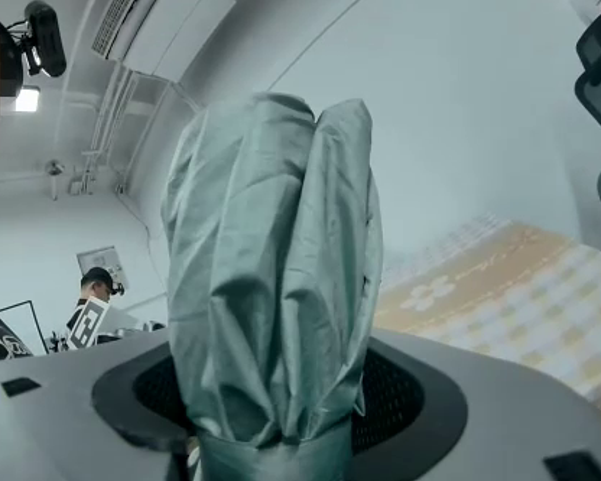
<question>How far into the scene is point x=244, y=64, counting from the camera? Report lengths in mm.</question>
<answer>1071 mm.</answer>
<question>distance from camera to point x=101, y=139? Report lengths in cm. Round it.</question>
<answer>116 cm.</answer>
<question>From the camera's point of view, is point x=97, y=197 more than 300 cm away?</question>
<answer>No.</answer>
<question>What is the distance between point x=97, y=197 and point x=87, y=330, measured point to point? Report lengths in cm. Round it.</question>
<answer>162 cm.</answer>
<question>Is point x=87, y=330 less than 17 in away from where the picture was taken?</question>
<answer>No.</answer>
